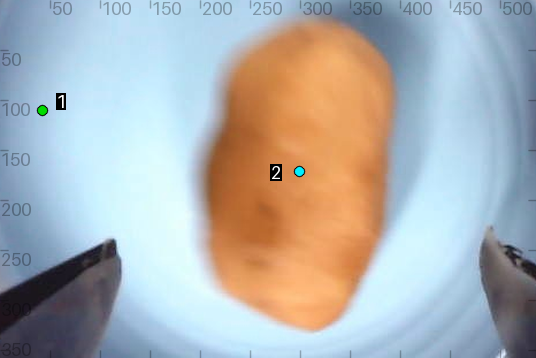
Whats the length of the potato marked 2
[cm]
9.3 cm
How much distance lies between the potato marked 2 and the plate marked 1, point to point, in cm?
10.5 cm
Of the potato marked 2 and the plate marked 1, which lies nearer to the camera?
the potato
